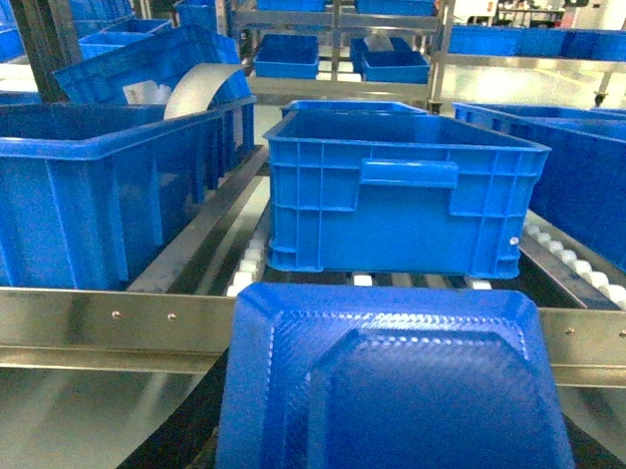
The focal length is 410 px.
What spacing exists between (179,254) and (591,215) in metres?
0.594

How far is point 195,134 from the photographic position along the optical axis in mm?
666

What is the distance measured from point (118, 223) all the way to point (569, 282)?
0.502 m

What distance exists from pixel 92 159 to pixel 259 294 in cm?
34.3

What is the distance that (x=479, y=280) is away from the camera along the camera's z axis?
1.641 ft

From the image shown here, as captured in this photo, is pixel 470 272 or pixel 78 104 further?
pixel 78 104

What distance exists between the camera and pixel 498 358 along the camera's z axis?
0.067 m

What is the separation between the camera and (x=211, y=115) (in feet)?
2.377

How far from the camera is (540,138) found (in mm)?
753

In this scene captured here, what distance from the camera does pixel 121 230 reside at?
0.431m

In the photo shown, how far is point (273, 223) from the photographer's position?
493 mm

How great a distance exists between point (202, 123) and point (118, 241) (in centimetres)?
32.4

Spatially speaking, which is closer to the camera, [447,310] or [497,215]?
[447,310]

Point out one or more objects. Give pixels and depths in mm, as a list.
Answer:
- curved white sheet (200, 87): 773 mm

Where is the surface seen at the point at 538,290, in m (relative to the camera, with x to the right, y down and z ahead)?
(0.282, 0.070, 0.496)

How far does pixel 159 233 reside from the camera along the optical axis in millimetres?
541

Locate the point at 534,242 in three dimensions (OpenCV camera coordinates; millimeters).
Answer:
(316, 11, 568)

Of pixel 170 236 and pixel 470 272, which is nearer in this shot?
pixel 470 272
